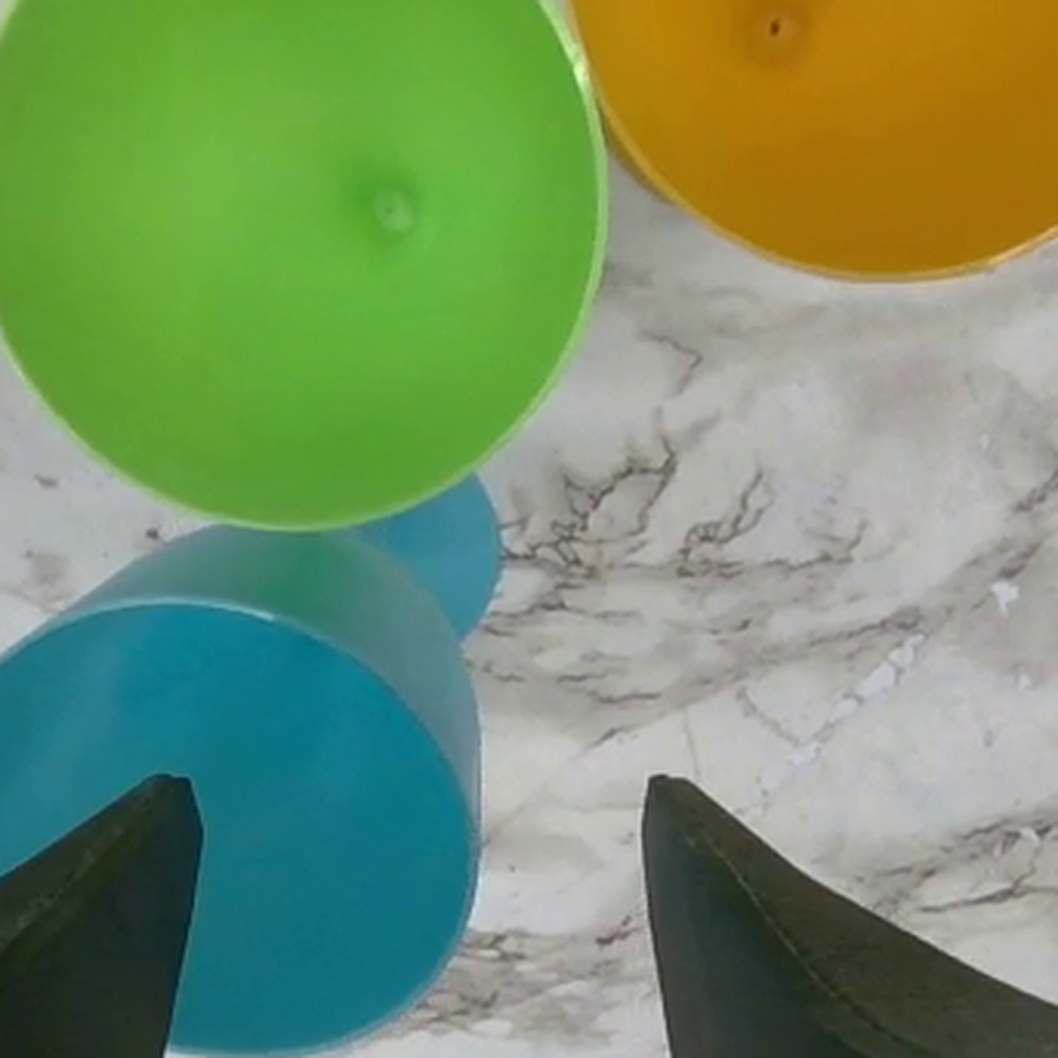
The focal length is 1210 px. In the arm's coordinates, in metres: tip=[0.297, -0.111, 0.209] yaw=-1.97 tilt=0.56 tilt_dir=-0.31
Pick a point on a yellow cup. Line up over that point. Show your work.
Yellow cup: pixel (886, 87)
Going straight down, the gripper lands at: (445, 695)
Error right in the picture ≈ 0.075 m
Error up in the picture ≈ 0.093 m
Picture right, in the arm's axes = (cos(yaw), sin(yaw)) = (cos(-1.97), sin(-1.97)) = (-0.389, -0.921)
Picture up, in the arm's axes = (-sin(yaw), cos(yaw)) = (0.921, -0.389)
Move = error right × picture right + error up × picture up = 0.075 × (-0.389, -0.921) + 0.093 × (0.921, -0.389) = (0.056, -0.105) m
Goal = tip + move = (0.297, -0.111) + (0.056, -0.105) = (0.353, -0.216) m
Length of the move = √(0.056² + (-0.105)²) = 0.119 m
Already lined up (within 0.02 m)? 0.119 ≥ 0.02, so no
